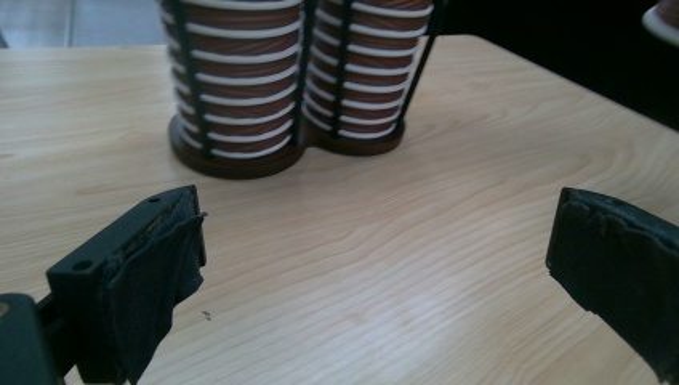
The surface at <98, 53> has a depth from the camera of 15 inches.
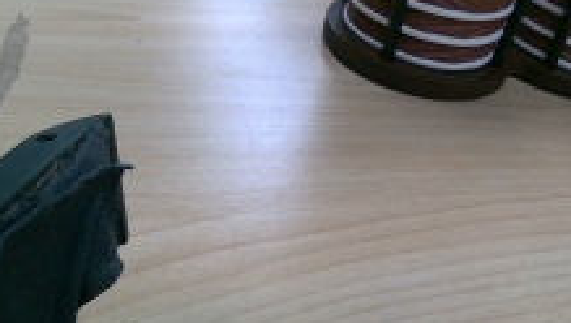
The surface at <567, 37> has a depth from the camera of 12 inches.
